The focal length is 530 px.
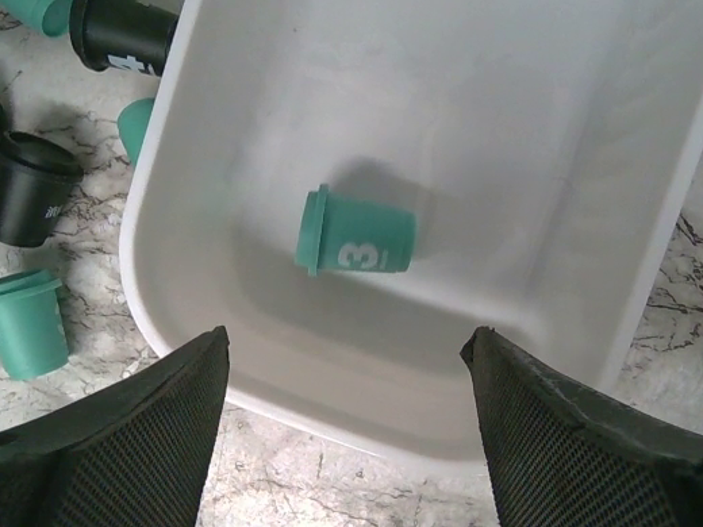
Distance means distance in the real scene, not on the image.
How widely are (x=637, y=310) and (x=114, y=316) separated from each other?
0.214 m

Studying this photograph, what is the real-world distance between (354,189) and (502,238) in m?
0.065

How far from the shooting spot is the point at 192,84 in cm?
18.0

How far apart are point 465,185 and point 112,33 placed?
155mm

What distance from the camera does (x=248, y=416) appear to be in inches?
9.32

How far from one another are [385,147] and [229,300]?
0.096 meters

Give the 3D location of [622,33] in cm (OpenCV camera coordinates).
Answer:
(11.0, -9.3, 21.5)

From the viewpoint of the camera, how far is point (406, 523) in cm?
22.8

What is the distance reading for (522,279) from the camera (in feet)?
0.724

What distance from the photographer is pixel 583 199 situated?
0.712 ft

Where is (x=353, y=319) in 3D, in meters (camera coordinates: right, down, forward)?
(0.001, 0.024, 0.230)

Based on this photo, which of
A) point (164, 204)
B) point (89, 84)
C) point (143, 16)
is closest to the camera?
point (164, 204)

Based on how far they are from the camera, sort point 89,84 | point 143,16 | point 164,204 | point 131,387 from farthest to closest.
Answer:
1. point 89,84
2. point 143,16
3. point 164,204
4. point 131,387

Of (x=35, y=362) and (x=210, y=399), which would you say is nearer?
(x=210, y=399)

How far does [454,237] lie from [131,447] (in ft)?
0.544

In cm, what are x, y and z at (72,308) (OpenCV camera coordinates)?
(-13.0, 2.1, 24.8)

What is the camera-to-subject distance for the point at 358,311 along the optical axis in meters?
0.230

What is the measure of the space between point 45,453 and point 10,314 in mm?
184

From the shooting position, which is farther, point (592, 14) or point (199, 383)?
point (592, 14)

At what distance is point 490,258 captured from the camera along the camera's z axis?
0.222m

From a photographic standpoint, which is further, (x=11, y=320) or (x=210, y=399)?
(x=11, y=320)

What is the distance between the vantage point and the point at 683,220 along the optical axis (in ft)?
0.700

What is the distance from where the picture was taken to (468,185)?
223 millimetres
